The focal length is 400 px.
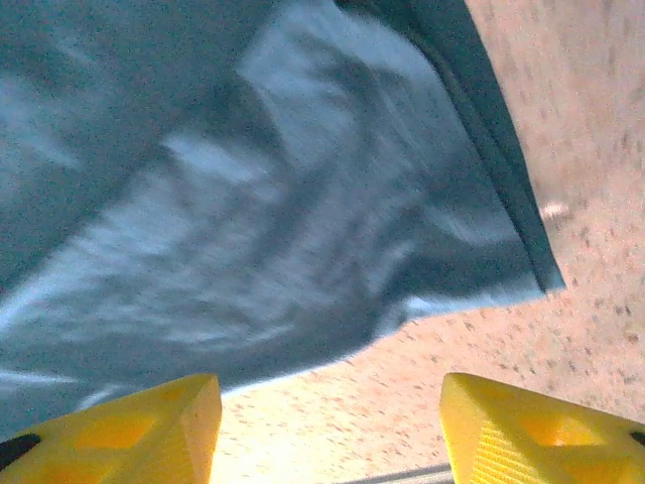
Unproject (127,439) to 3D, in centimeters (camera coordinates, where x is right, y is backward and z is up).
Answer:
(-3.6, -7.2, -3.6)

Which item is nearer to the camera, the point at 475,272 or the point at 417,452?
the point at 475,272

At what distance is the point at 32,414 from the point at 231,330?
0.618 feet

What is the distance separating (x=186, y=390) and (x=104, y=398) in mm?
221

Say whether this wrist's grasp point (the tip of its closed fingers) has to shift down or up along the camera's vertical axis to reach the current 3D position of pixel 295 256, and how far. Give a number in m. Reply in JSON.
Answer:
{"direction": "up", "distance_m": 0.030}

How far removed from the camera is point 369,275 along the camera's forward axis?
0.179 m

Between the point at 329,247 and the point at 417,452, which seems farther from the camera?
the point at 417,452

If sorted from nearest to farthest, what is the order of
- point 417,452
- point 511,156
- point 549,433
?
point 549,433 < point 511,156 < point 417,452

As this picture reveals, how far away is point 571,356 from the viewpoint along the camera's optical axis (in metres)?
0.177

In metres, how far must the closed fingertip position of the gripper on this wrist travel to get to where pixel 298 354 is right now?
0.119

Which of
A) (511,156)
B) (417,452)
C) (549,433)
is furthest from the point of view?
(417,452)

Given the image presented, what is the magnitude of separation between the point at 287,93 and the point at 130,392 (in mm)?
208

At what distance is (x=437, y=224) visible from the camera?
6.39 inches

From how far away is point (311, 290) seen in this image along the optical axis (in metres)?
0.189

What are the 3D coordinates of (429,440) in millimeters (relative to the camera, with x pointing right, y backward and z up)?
(59, -218, -108)

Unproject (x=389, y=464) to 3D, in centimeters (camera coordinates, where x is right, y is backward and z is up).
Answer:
(3.9, -23.4, -13.0)

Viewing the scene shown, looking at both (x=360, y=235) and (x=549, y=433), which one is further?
(x=360, y=235)

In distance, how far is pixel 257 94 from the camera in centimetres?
15.3

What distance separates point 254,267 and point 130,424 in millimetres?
121

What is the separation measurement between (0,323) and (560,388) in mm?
321

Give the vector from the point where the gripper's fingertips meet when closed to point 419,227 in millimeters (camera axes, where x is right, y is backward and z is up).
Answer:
(38, -71, 42)

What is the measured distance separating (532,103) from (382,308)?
0.103 metres

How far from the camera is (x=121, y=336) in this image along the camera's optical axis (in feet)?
0.752

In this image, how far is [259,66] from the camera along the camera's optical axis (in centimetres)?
14.9

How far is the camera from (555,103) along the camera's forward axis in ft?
0.443

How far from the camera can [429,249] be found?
16.8cm

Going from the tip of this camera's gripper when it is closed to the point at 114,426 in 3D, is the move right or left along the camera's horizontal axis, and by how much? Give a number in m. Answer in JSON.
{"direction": "left", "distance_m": 0.040}
